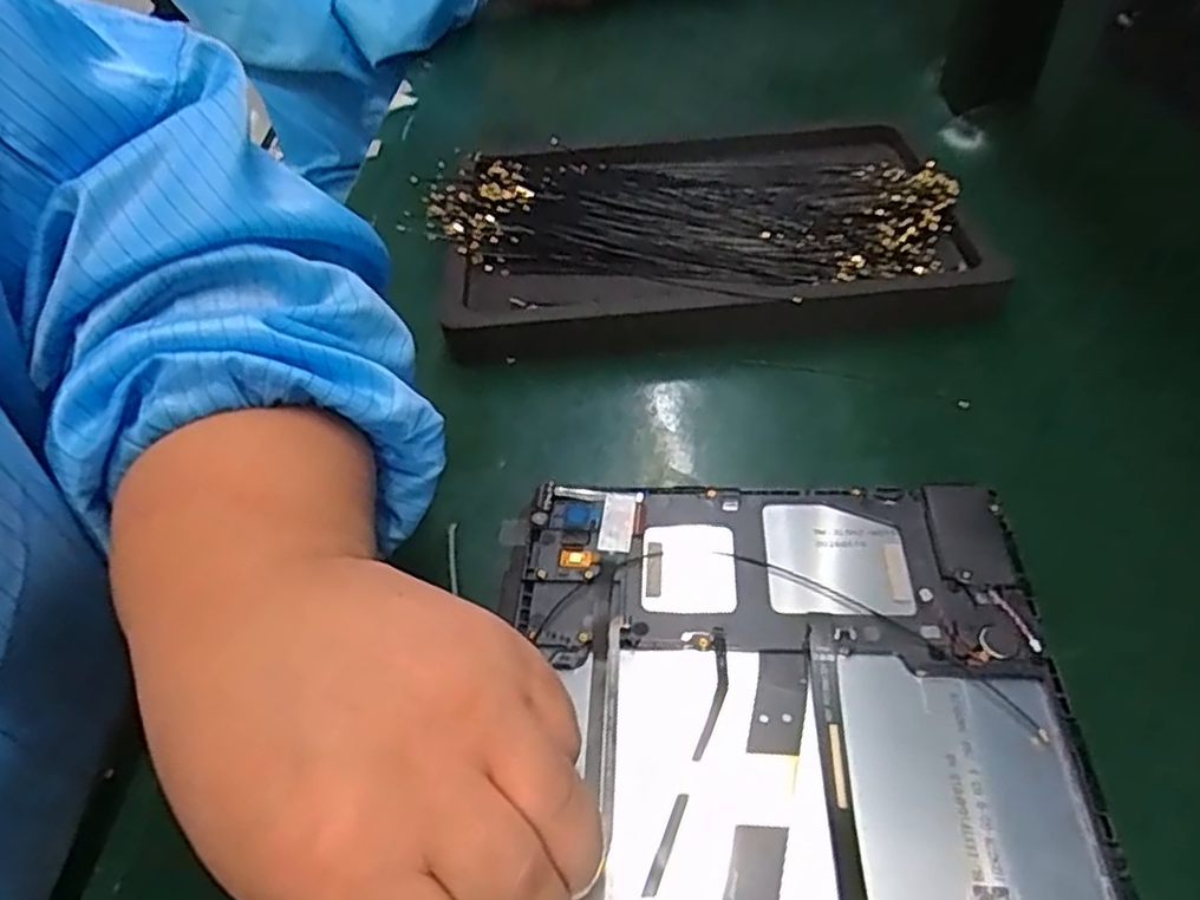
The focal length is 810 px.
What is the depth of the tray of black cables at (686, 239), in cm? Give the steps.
Edge pixels: (438, 308), (1010, 262)
Real size ≈ 28.0 cm
Size in the image = √((1010 − 438)² + (308 − 262)²) = 574 px
Distance = focal length × real size ÷ size in the image = 810 × 28.0 ÷ 574 = 39.5 cm
